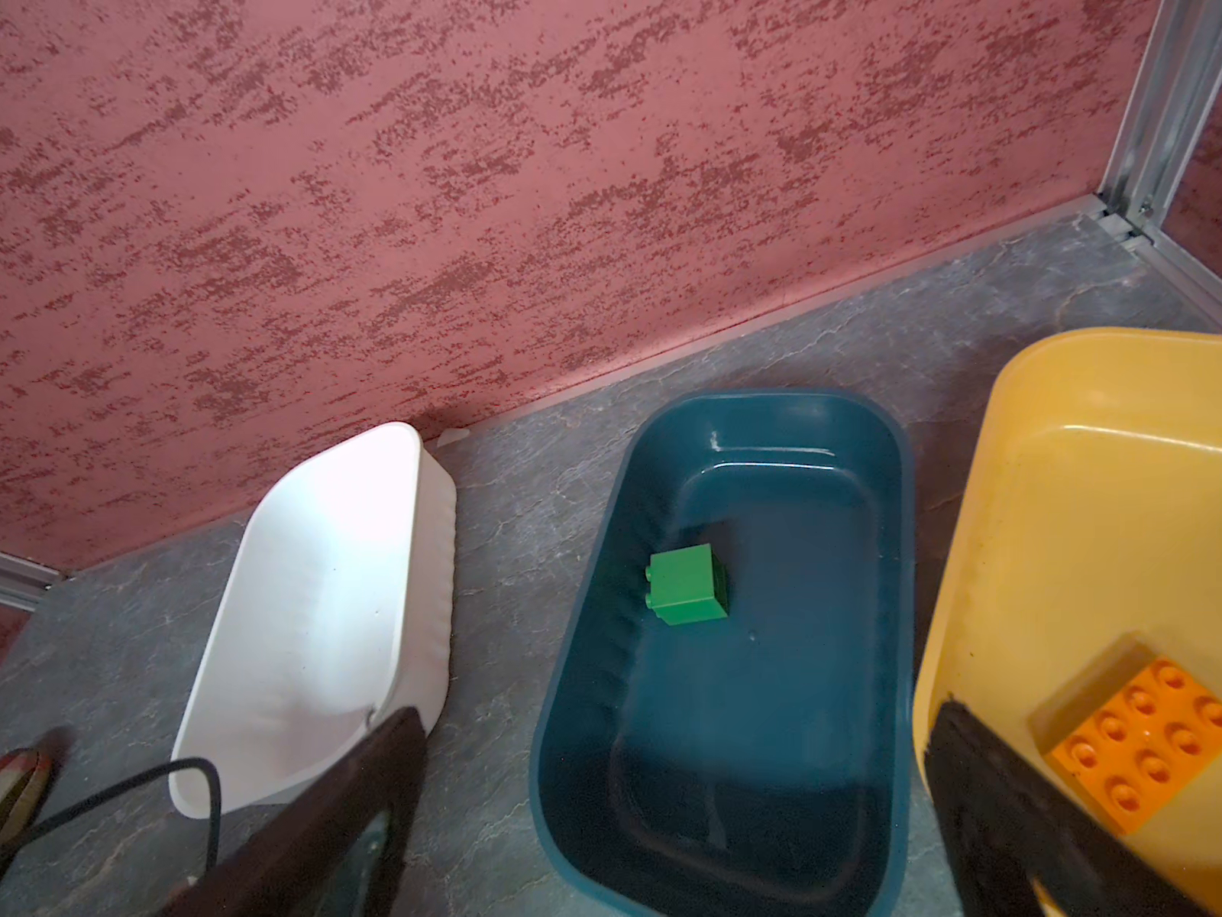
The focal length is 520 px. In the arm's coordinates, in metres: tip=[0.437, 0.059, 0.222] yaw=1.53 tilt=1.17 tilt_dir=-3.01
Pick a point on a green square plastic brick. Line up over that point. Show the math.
Green square plastic brick: pixel (686, 594)
Spot straight below the gripper: (821, 824)
Gap right in the image ~ -0.052 m
Gap up in the image ~ 0.102 m
Image right, in the arm's axes = (cos(yaw), sin(yaw)) = (cos(1.53), sin(1.53)) = (0.041, 0.999)
Image up, in the arm's axes = (-sin(yaw), cos(yaw)) = (-0.999, 0.041)
Move = gap right * image right + gap up * image up = -0.052 * (0.041, 0.999) + 0.102 * (-0.999, 0.041) = (-0.104, -0.048) m
Goal = tip + move = (0.437, 0.059) + (-0.104, -0.048) = (0.333, 0.011) m
Length of the move = sqrt((-0.104)**2 + (-0.048)**2) = 0.115 m
Lined up before the move (within 0.02 m)? 0.115 >= 0.02, so no
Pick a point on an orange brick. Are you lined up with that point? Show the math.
Orange brick: pixel (1129, 759)
Spot straight below the gripper: (821, 824)
Gap right in the image ~ 0.126 m
Gap up in the image ~ 0.015 m
Image right, in the arm's axes = (cos(yaw), sin(yaw)) = (cos(1.53), sin(1.53)) = (0.041, 0.999)
Image up, in the arm's axes = (-sin(yaw), cos(yaw)) = (-0.999, 0.041)
Move = gap right * image right + gap up * image up = 0.126 * (0.041, 0.999) + 0.015 * (-0.999, 0.041) = (-0.010, 0.126) m
Goal = tip + move = (0.437, 0.059) + (-0.010, 0.126) = (0.427, 0.185) m
Length of the move = sqrt((-0.010)**2 + 0.126**2) = 0.126 m
Lined up (within 0.02 m)? 0.126 >= 0.02, so no
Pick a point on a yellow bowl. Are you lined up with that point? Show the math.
Yellow bowl: pixel (1184, 517)
Spot straight below the gripper: (821, 824)
Gap right in the image ~ 0.201 m
Gap up in the image ~ 0.113 m
Image right, in the arm's axes = (cos(yaw), sin(yaw)) = (cos(1.53), sin(1.53)) = (0.041, 0.999)
Image up, in the arm's axes = (-sin(yaw), cos(yaw)) = (-0.999, 0.041)
Move = gap right * image right + gap up * image up = 0.201 * (0.041, 0.999) + 0.113 * (-0.999, 0.041) = (-0.105, 0.205) m
Goal = tip + move = (0.437, 0.059) + (-0.105, 0.205) = (0.332, 0.264) m
Length of the move = sqrt((-0.105)**2 + 0.205**2) = 0.230 m
Lined up (within 0.02 m)? 0.230 >= 0.02, so no
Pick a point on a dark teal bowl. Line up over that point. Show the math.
Dark teal bowl: pixel (721, 756)
Spot straight below the gripper: (821, 824)
Gap right in the image ~ -0.047 m
Gap up in the image ~ 0.030 m
Image right, in the arm's axes = (cos(yaw), sin(yaw)) = (cos(1.53), sin(1.53)) = (0.041, 0.999)
Image up, in the arm's axes = (-sin(yaw), cos(yaw)) = (-0.999, 0.041)
Move = gap right * image right + gap up * image up = -0.047 * (0.041, 0.999) + 0.030 * (-0.999, 0.041) = (-0.032, -0.046) m
Goal = tip + move = (0.437, 0.059) + (-0.032, -0.046) = (0.405, 0.013) m
Length of the move = sqrt((-0.032)**2 + (-0.046)**2) = 0.056 m
Lined up before the move (within 0.02 m)? 0.056 >= 0.02, so no
